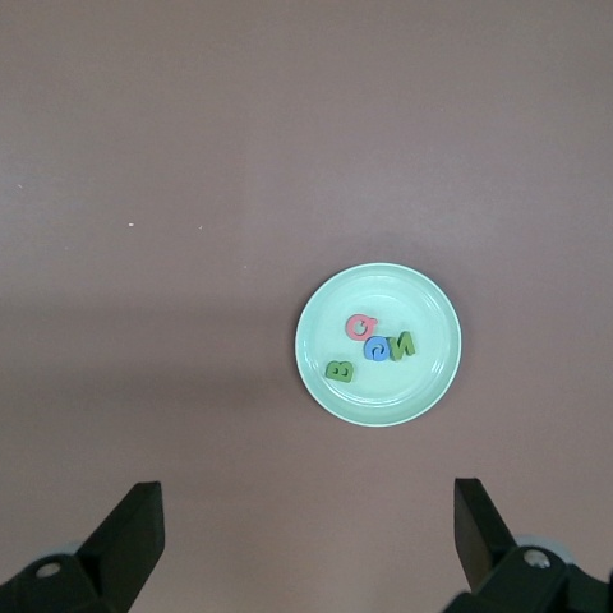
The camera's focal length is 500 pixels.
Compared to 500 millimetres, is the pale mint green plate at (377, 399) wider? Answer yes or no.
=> No
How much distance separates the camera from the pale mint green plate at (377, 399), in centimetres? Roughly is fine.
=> 61
